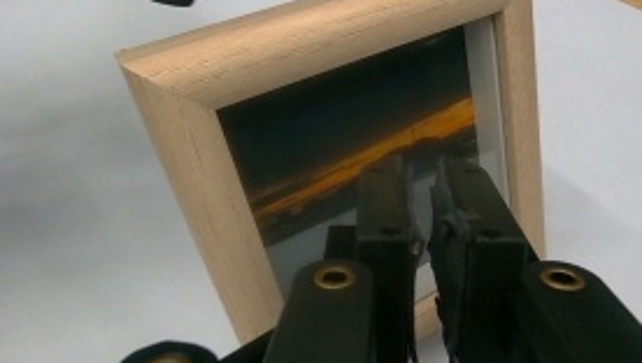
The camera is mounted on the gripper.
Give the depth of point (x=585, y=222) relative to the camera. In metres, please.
Point (x=585, y=222) appears at a camera distance of 0.221 metres.

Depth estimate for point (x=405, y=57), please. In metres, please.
The estimated depth of point (x=405, y=57) from the camera is 0.146 metres.

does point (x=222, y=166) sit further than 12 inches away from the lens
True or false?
false

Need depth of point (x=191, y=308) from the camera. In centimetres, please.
The camera is separated from point (x=191, y=308) by 20.9 centimetres.

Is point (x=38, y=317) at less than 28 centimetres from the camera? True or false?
true

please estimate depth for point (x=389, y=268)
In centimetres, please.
The estimated depth of point (x=389, y=268) from the camera is 7.6 centimetres.

